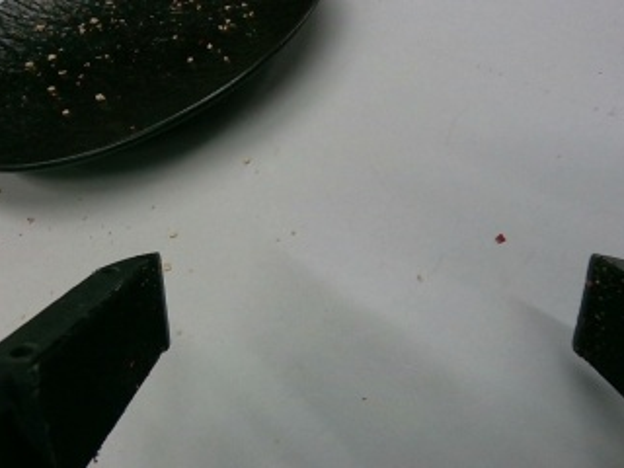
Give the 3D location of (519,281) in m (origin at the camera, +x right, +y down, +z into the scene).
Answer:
(0.057, 0.013, 0.113)

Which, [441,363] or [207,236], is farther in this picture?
[207,236]

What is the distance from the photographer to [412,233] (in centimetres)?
13.0

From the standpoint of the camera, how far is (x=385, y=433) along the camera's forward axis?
101 mm

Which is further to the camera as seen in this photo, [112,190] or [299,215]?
[112,190]

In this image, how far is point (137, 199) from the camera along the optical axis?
0.169m

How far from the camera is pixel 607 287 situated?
74 millimetres

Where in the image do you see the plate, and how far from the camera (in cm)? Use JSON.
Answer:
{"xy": [73, 88], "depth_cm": 21.0}

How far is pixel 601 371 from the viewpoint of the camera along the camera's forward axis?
7.6cm

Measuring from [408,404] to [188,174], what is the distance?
0.119 meters

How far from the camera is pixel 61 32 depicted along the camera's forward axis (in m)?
0.246

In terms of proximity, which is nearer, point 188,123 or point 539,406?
point 539,406

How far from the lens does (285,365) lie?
0.116m

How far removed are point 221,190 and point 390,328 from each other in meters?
0.084

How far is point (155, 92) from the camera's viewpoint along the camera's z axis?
0.188m

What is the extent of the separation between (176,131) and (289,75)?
0.056 m

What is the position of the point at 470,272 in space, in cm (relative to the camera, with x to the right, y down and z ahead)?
(4.5, 1.1, 11.8)

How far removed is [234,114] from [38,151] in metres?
0.077
